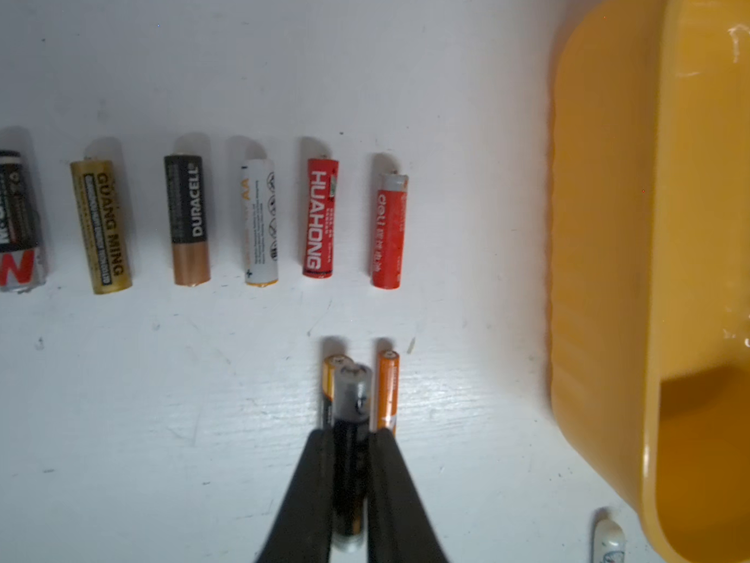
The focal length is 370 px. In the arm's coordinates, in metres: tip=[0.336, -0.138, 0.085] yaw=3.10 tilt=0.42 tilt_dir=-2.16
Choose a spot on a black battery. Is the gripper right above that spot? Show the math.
Black battery: pixel (348, 401)
Where the gripper would land: (353, 443)
Offset right in the image ≈ -0.003 m
Offset up in the image ≈ 0.015 m
Image right, in the arm's axes = (cos(yaw), sin(yaw)) = (cos(3.10), sin(3.10)) = (-0.999, 0.042)
Image up, in the arm's axes = (-sin(yaw), cos(yaw)) = (-0.042, -0.999)
Move = offset right × image right + offset up × image up = -0.003 × (-0.999, 0.042) + 0.015 × (-0.042, -0.999) = (0.002, -0.015) m
Target = tip + move = (0.336, -0.138) + (0.002, -0.015) = (0.338, -0.153) m
Distance to move = √(0.002² + (-0.015)²) = 0.015 m
Lined up (within 0.02 m)? 0.015 < 0.02, so yes
